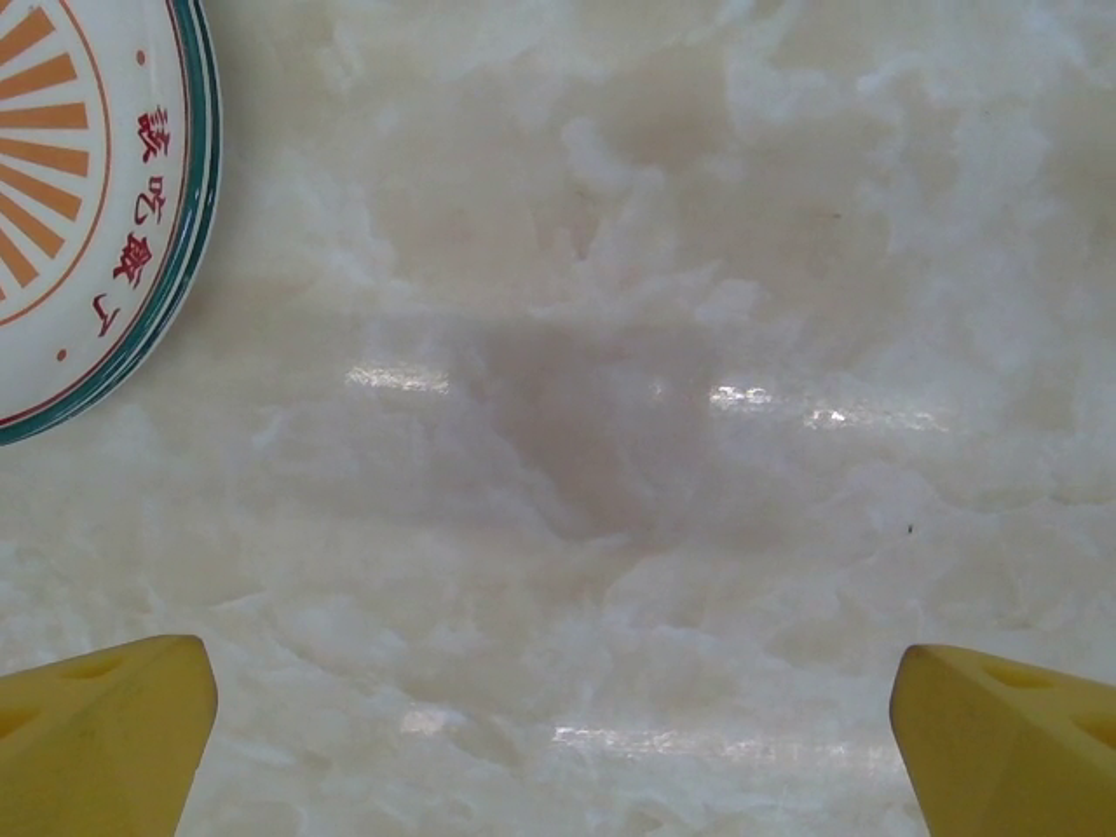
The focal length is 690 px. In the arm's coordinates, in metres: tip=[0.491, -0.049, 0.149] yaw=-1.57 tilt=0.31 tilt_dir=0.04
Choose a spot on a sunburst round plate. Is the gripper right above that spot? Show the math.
Sunburst round plate: pixel (110, 100)
Spot straight below the gripper: (556, 472)
Offset right in the image ≈ -0.132 m
Offset up in the image ≈ 0.113 m
Image right, in the arm's axes = (cos(yaw), sin(yaw)) = (cos(-1.57), sin(-1.57)) = (0.001, -1.000)
Image up, in the arm's axes = (-sin(yaw), cos(yaw)) = (1.000, 0.001)
Move = offset right × image right + offset up × image up = -0.132 × (0.001, -1.000) + 0.113 × (1.000, 0.001) = (0.113, 0.132) m
Goal = tip + move = (0.491, -0.049) + (0.113, 0.132) = (0.604, 0.083) m
Length of the move = √(0.113² + 0.132²) = 0.174 m
Lined up (within 0.02 m)? 0.174 ≥ 0.02, so no
